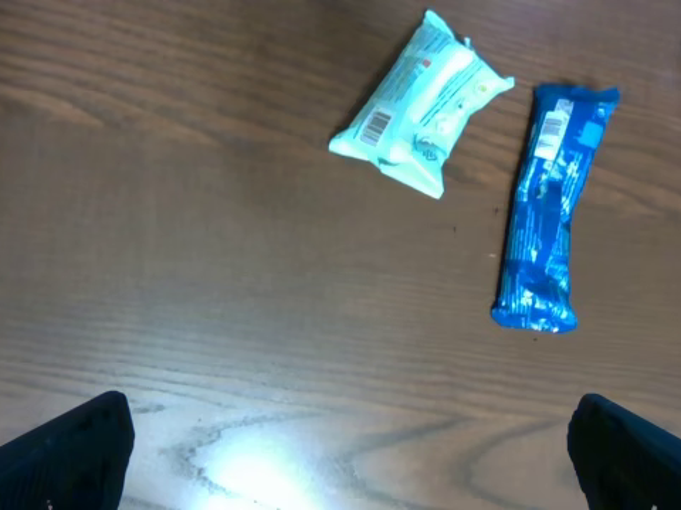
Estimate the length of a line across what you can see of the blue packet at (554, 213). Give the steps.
Physical size: about 19.0 cm
Opposite edges: (532, 330), (578, 86)
Apparent size = sqrt((578 - 532)^2 + (330 - 86)^2) = 248 px
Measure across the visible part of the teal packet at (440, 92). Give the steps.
Physical size: about 10.5 cm
Opposite edges: (383, 171), (473, 49)
Apparent size = sqrt((473 - 383)^2 + (171 - 49)^2) = 152 px
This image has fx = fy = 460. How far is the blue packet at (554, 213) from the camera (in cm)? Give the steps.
Depth = focal length * physical size / apparent size = 460 * 19.0 / 248 = 35.2 cm
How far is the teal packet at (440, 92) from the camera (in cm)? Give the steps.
Depth = focal length * physical size / apparent size = 460 * 10.5 / 152 = 31.8 cm
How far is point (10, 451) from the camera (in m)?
0.07
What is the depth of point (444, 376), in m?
0.35
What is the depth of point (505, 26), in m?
0.36
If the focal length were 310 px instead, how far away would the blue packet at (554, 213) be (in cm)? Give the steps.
Depth = focal length * physical size / apparent size = 310 * 19.0 / 248 = 23.8 cm
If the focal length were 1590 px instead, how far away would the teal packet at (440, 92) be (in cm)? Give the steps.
Depth = focal length * physical size / apparent size = 1590 * 10.5 / 152 = 109.8 cm
